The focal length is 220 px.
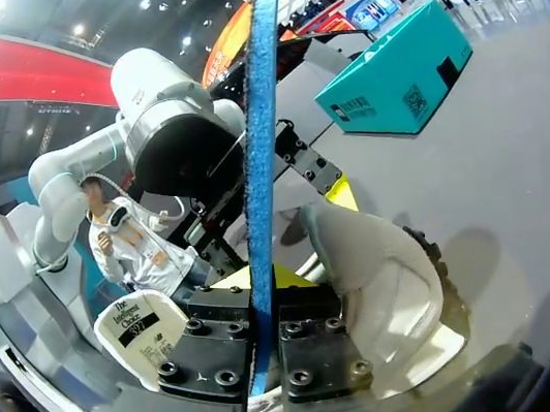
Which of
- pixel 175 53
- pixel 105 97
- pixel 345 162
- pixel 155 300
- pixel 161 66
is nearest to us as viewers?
pixel 155 300

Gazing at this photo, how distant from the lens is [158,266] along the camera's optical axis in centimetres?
118.9

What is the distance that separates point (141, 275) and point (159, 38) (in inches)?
236.83

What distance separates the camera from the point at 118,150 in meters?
0.486

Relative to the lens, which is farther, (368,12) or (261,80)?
(368,12)

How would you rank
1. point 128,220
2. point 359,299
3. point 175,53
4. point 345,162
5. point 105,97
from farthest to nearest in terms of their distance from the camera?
point 175,53
point 105,97
point 128,220
point 345,162
point 359,299

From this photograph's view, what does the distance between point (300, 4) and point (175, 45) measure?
178.79 inches

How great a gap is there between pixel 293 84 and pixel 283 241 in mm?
2371

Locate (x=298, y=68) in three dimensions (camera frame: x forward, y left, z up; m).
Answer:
(2.220, -0.300, 1.615)

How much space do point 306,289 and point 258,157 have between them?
0.059 m

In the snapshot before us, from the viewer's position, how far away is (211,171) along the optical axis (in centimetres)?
17.0

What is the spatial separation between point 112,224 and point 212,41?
6537mm

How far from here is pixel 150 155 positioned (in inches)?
4.57

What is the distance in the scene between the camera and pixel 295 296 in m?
0.084

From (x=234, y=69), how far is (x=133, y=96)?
253.3cm

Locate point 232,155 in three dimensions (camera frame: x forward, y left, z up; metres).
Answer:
(0.167, 0.034, 0.040)

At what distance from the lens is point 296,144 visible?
0.509 ft

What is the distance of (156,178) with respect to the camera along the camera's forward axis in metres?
0.131

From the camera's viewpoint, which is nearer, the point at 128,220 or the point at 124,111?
the point at 124,111

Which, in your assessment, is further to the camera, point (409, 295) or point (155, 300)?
point (155, 300)

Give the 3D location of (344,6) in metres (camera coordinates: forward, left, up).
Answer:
(4.973, -2.629, 6.844)

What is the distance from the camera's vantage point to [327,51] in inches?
24.15

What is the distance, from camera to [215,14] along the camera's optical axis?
439.8 centimetres
